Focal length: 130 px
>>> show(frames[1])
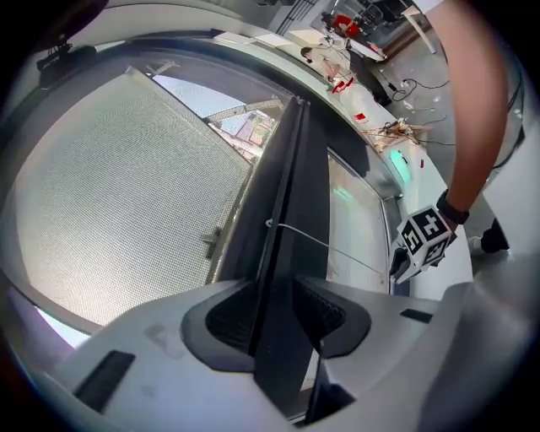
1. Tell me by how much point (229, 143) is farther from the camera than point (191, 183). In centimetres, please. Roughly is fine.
9 cm.
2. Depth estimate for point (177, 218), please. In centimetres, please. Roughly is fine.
36 cm.
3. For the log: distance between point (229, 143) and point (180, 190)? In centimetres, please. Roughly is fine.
29 cm.
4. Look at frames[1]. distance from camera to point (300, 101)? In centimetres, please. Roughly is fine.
29 cm.
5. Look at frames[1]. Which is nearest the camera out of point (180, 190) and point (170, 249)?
Point (170, 249).
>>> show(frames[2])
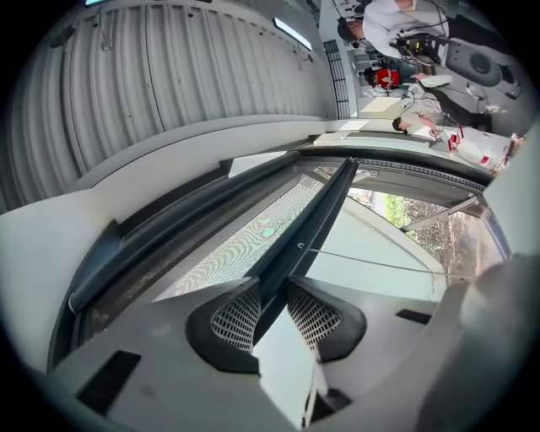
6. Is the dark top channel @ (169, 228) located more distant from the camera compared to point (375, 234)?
No.
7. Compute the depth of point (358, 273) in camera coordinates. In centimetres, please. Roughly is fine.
30 cm.
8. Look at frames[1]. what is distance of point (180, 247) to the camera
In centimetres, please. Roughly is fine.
35 cm.
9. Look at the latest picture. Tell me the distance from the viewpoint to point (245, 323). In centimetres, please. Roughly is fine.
8 cm.
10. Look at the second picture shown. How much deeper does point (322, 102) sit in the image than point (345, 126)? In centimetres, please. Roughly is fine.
49 cm.
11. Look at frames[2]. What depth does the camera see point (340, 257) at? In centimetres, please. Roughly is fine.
33 cm.
